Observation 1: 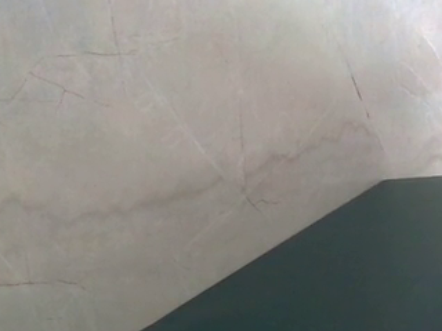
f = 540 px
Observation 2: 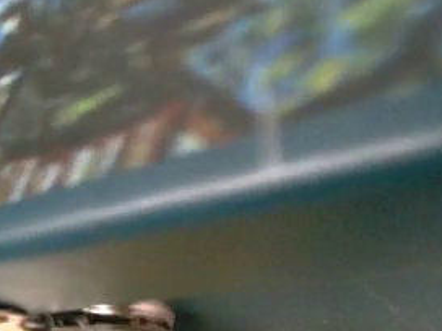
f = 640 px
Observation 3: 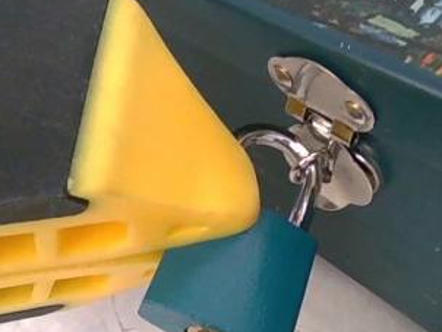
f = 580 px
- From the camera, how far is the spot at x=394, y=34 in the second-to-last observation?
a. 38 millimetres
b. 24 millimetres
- a
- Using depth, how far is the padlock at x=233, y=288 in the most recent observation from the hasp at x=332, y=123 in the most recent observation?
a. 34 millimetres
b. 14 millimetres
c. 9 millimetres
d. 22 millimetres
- a
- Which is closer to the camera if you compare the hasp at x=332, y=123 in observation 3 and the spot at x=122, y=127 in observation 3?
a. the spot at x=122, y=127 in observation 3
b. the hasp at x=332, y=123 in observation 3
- a
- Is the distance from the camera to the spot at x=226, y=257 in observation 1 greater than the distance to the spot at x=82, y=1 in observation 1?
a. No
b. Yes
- b
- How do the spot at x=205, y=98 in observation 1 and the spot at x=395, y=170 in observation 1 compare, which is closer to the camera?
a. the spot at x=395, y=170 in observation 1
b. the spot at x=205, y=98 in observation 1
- b
